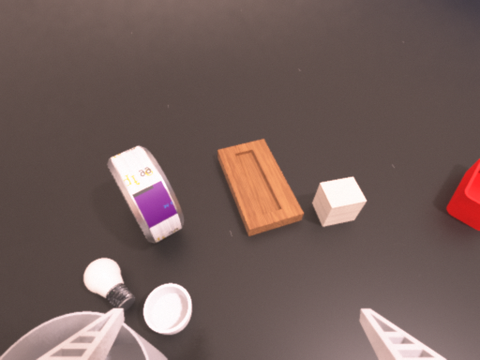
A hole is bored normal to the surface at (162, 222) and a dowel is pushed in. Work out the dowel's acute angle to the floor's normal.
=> 76°
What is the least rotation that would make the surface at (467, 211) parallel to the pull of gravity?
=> 0°
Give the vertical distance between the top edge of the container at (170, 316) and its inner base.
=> 1.5 cm
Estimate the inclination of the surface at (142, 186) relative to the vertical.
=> 63°
